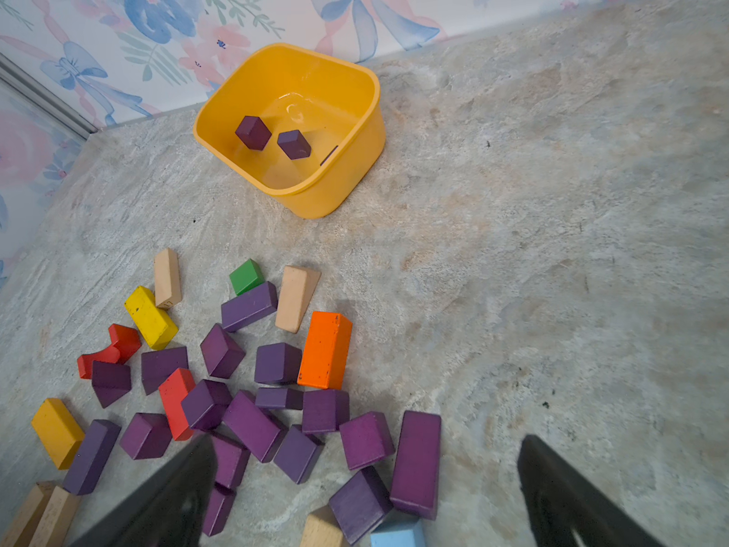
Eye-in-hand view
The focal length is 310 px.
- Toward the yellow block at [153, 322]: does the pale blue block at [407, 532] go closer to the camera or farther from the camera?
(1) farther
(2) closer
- 1
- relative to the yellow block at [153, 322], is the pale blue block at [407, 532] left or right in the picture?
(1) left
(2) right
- 2
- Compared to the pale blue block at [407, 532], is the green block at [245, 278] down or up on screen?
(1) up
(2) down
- 1
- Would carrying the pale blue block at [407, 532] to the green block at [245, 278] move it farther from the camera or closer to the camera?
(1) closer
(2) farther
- 2
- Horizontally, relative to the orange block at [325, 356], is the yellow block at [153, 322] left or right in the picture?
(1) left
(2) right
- 1
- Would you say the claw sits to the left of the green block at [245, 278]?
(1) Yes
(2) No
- 2
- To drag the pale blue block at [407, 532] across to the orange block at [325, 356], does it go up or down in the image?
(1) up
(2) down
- 1
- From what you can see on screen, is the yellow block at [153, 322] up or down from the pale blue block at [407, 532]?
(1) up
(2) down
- 1
